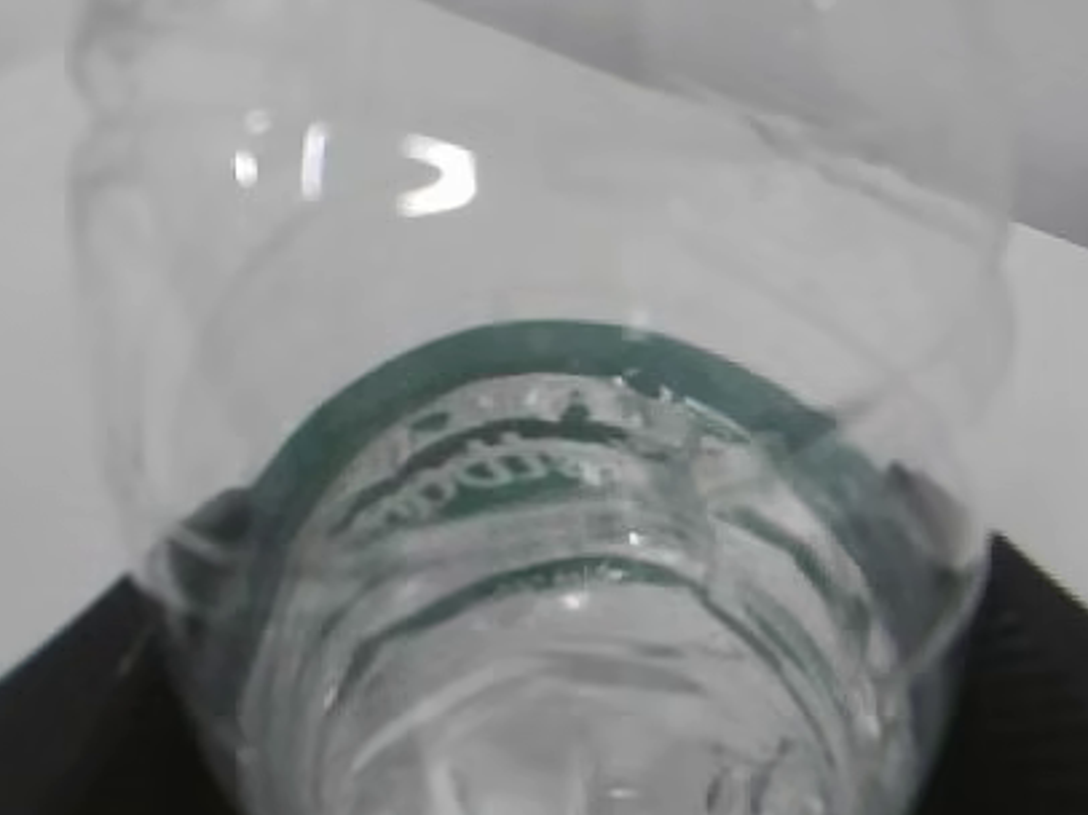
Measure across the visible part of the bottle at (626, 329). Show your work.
Physical size ≈ 20.3 cm
Edges: (92, 329), (1003, 329)
Size in the image = 1003 - 92 = 911 px
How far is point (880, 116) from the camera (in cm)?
34.7
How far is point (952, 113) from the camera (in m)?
0.337
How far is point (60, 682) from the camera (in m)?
0.085
